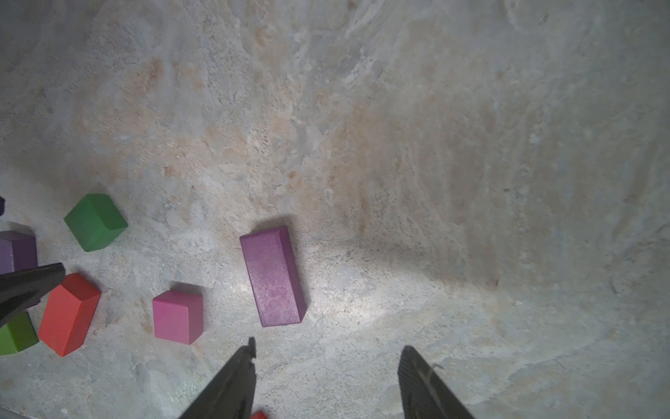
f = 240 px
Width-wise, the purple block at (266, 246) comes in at 0.03m.
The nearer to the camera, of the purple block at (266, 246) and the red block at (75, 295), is the purple block.
